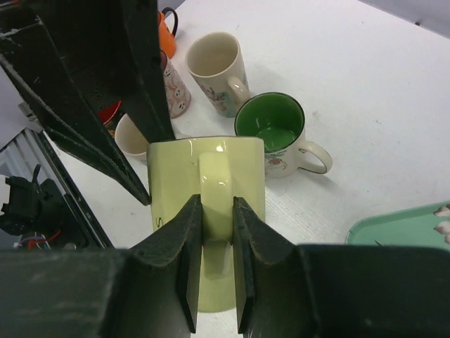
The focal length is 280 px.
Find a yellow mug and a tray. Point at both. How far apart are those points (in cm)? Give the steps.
Yellow mug: at (219, 168), depth ≈ 14.5 cm
Tray: at (420, 225), depth ≈ 39.5 cm
Difference in the image plane ≈ 29.8 cm
Depth difference = 39.5 − 14.5 = 25.0 cm
Distance = √(difference in the image plane² + depth difference²) = √(29.8² + 25.0²) = 38.9 cm
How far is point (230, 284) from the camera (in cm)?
16.7
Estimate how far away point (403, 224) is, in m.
0.40
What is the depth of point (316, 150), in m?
0.39
